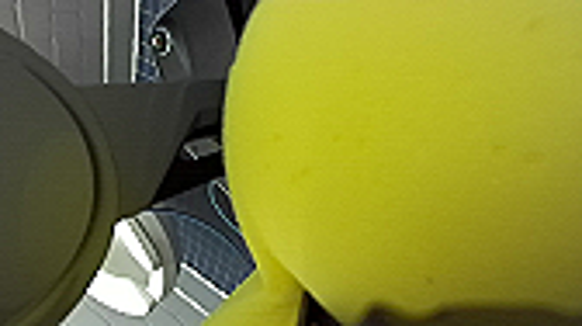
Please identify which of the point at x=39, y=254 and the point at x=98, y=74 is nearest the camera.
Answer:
point at x=39, y=254
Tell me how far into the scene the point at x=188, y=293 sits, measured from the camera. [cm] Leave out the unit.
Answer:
114.9
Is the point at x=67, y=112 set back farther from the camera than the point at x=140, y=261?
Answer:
No
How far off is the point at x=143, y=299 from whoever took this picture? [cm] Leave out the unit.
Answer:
75.9
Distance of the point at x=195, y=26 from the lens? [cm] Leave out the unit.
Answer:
56.8
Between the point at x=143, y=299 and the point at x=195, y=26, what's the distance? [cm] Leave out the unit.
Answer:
65.7
